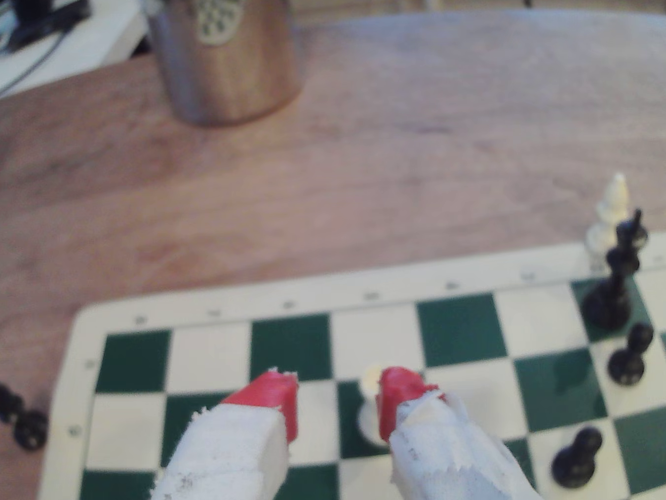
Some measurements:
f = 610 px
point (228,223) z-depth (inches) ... 13
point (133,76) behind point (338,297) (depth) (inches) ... 8
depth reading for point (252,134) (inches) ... 15
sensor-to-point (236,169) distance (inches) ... 14
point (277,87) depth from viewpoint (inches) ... 16
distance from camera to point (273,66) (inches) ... 15
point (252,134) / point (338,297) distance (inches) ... 6
